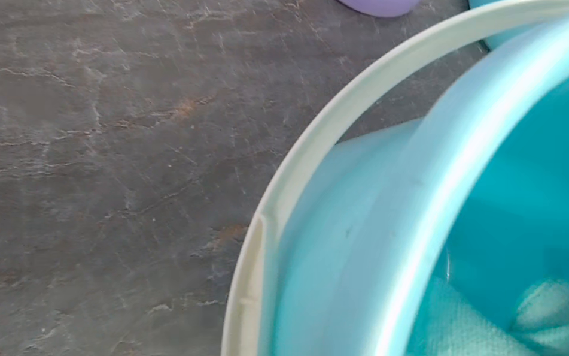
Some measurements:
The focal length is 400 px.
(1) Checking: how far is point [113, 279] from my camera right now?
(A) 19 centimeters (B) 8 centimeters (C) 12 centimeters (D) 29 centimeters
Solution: D
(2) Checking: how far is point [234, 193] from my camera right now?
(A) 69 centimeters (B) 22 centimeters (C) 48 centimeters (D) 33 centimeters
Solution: D
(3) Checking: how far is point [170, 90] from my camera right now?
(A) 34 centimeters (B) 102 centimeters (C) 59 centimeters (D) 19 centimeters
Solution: A
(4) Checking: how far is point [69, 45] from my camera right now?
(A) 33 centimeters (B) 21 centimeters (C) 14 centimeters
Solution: A
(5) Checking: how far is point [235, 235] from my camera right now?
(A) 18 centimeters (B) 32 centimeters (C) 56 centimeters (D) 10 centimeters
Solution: B
